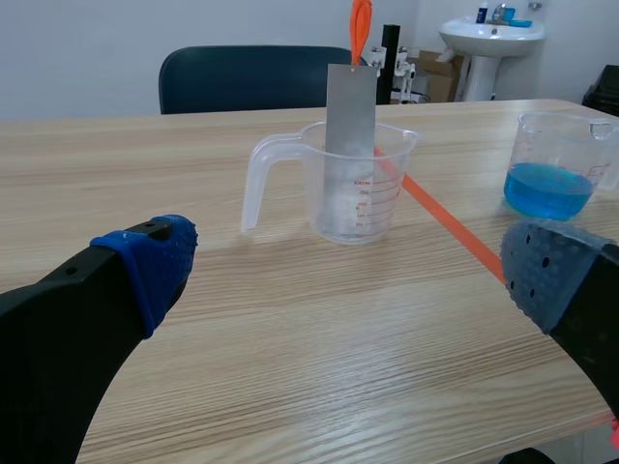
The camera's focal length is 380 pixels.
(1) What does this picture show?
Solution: It shows a gripper's two blue-tipped fingers over a wooden table with two clear measuring cups, one of them holding blue liquid.
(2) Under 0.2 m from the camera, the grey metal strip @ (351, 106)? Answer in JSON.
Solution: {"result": false}
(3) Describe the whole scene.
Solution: A clear plastic measuring cup stands on a light wooden table with a grey metal strip upright in it, and an orange strap trails across the table. Another clear cup holding blue liquid is on the right, and two black gripper fingers with blue tips reach in from the sides. Behind the table are a dark chair back, a cardboard box and a white sink.
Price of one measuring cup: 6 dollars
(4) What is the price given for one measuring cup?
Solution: 6 dollars
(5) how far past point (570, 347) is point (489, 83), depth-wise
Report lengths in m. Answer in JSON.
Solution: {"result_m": 2.305}
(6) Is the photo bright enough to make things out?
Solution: Yes, the scene is evenly lit and the objects on the table are easy to see.
